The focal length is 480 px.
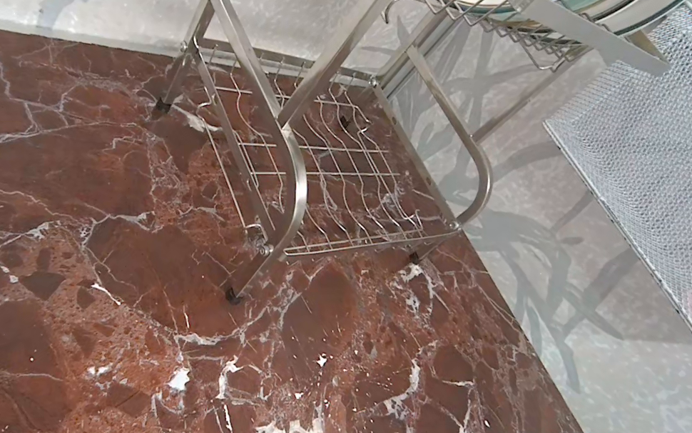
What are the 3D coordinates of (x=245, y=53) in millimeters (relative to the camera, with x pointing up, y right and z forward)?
(130, -89, 414)

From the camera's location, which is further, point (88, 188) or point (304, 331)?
point (304, 331)

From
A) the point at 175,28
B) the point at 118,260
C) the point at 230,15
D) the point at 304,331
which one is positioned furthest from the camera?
the point at 175,28

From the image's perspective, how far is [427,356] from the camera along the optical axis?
1.971 ft

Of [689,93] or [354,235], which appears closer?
[354,235]

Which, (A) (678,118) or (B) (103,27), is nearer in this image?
(B) (103,27)

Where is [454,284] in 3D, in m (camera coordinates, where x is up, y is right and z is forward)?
(-0.095, 0.149, 0.725)

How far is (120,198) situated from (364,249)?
0.315m

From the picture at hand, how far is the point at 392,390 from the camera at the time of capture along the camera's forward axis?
52.8cm

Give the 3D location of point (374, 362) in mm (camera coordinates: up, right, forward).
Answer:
(-153, 27, 535)

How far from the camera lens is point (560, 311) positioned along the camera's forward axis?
2.643ft

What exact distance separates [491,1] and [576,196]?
1.584 feet

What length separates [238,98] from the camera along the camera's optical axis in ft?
2.085

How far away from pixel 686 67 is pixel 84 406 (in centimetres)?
76.5

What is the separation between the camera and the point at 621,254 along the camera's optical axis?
754 millimetres

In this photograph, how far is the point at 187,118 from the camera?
55.0cm

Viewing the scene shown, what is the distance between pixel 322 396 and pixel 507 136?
55.4cm

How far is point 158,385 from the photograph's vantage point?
1.183 feet

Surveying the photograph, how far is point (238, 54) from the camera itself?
42.0cm

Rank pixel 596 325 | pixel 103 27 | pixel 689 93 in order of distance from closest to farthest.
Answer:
pixel 103 27 → pixel 689 93 → pixel 596 325

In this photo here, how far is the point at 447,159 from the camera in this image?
0.913 m

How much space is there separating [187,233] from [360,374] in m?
0.229

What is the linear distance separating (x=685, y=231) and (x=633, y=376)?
0.679ft
